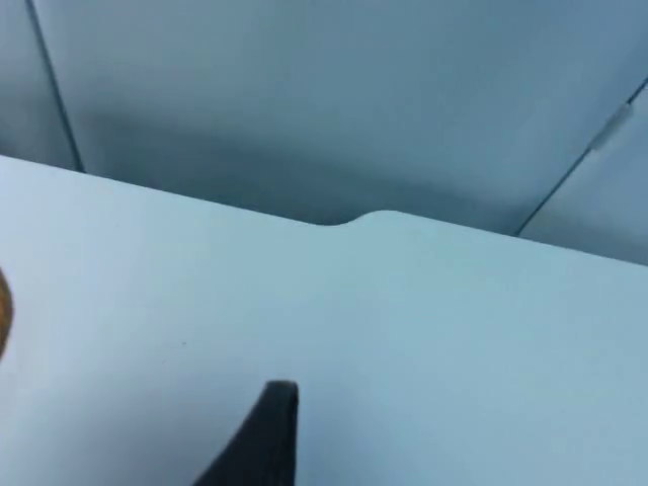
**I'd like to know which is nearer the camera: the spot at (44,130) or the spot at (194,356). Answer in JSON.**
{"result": "spot at (194,356)"}

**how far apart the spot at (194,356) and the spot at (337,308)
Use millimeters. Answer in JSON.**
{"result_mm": 107}

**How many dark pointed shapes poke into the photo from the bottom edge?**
Just one

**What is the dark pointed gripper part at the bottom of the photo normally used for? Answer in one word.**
Grasping

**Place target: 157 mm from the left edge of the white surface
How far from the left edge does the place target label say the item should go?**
157 mm

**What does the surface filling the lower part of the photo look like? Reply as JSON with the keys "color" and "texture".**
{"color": "white", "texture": "smooth"}

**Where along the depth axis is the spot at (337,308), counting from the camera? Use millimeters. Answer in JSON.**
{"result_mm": 450}

